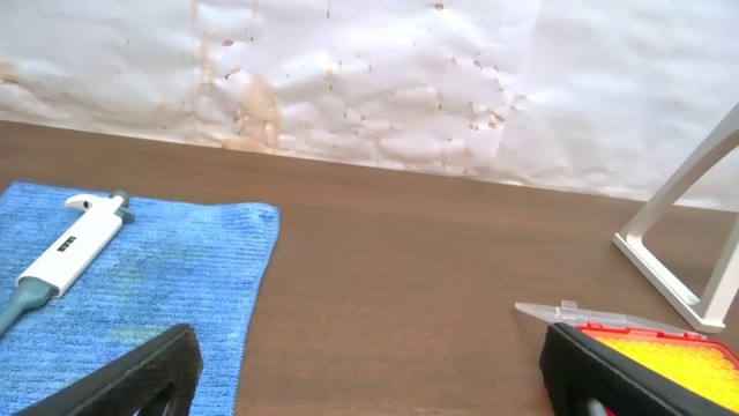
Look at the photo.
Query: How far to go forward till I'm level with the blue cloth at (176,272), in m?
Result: 0.199 meters
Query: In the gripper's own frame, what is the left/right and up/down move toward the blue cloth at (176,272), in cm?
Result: left by 18.4 centimeters, then down by 13.0 centimeters
